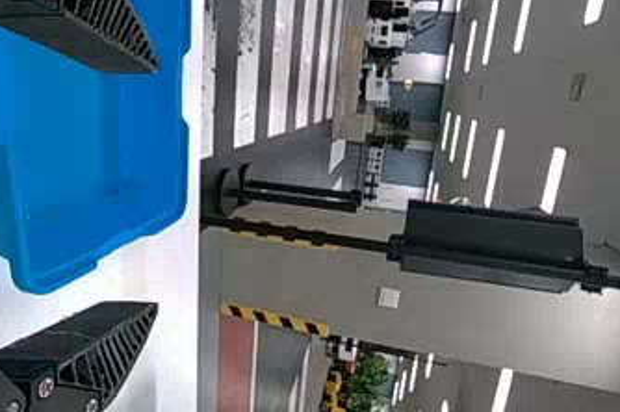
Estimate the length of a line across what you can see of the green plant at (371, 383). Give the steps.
True span ≈ 89.9 cm
Edges: (348, 383), (385, 383)
Span in the image = 385 − 348 = 37 px
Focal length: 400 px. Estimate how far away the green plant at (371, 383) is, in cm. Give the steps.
Depth = focal length × true span / span in the image = 400 × 89.9 / 37 = 971.9 cm
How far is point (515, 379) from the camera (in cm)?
409.0
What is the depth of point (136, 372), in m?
0.582
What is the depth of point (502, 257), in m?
1.663
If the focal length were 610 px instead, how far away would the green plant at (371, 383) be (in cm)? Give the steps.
Depth = focal length × true span / span in the image = 610 × 89.9 / 37 = 1482.1 cm
